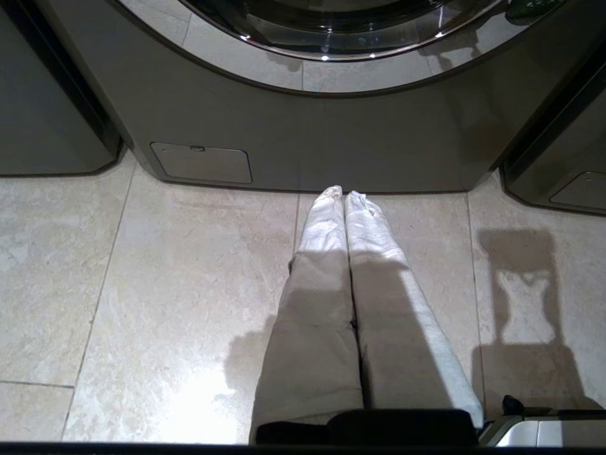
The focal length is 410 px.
Q1. Let me know the depth of the point at (550, 325). Use a full sentence.
A1. The z-distance from the camera to the point at (550, 325) is 28.5 inches.

Q2. is the point at (180, 50) more distant from the lens than the point at (495, 205)
(yes/no)
A2. no

Q3. What depth does the camera see the point at (584, 232) at? Use a full sentence.
A3. From the lens, the point at (584, 232) is about 31.3 inches away.

